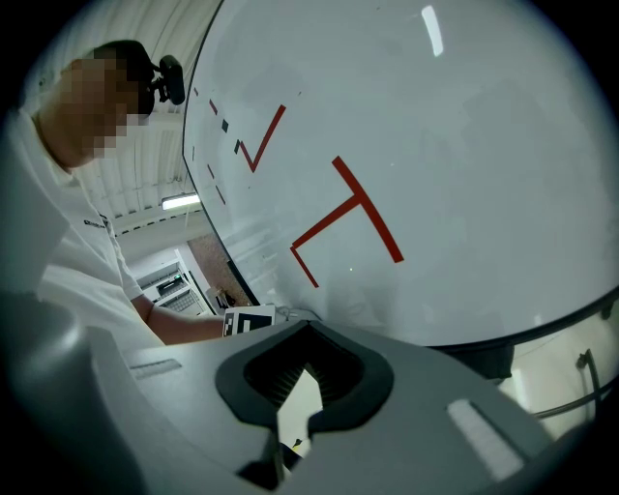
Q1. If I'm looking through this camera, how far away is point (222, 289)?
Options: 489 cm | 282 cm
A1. 489 cm

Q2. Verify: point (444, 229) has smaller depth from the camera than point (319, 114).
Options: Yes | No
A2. Yes

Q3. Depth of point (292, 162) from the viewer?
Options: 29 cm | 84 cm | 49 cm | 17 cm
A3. 17 cm

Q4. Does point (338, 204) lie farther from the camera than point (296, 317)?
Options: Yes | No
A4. No

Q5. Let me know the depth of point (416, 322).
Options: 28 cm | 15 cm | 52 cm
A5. 15 cm

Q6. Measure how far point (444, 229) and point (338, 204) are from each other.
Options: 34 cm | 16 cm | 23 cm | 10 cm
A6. 10 cm

